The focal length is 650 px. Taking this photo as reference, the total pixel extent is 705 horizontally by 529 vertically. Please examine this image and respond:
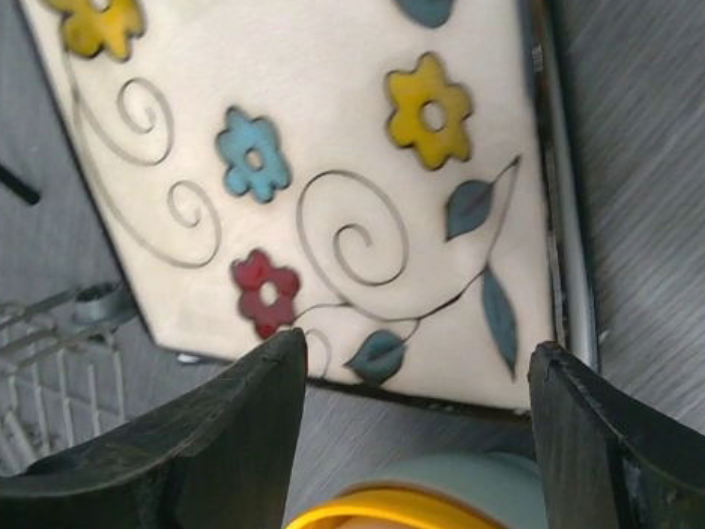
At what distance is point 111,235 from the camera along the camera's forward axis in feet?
1.008

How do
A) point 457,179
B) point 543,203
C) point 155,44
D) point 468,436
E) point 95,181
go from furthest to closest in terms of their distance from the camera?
1. point 95,181
2. point 468,436
3. point 155,44
4. point 457,179
5. point 543,203

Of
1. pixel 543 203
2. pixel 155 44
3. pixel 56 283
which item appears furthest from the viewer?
pixel 56 283

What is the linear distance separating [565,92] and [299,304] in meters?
0.130

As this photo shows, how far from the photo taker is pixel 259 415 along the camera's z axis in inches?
4.38

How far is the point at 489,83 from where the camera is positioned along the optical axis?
172 mm

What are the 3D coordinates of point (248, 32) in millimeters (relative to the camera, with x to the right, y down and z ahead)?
(-34, -77, 223)

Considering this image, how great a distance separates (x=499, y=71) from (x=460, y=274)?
0.068 m

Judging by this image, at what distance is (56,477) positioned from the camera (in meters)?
0.072

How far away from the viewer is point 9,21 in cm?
34.4

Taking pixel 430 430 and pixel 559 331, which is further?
pixel 430 430

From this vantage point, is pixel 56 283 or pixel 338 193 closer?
pixel 338 193

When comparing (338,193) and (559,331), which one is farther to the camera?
(338,193)

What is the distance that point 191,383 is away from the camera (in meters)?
0.389

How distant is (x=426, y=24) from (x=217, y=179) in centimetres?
11.5

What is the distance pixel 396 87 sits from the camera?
0.196m

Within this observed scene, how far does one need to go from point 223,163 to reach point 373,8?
0.094m

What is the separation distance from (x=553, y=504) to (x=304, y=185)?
0.151m

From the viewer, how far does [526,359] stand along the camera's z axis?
201mm

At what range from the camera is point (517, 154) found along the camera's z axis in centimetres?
17.2

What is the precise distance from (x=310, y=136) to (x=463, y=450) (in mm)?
149

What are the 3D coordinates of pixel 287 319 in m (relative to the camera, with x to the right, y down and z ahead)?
(-0.025, 0.022, 0.267)

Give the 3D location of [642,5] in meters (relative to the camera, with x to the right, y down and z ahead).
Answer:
(0.079, -0.071, 0.169)
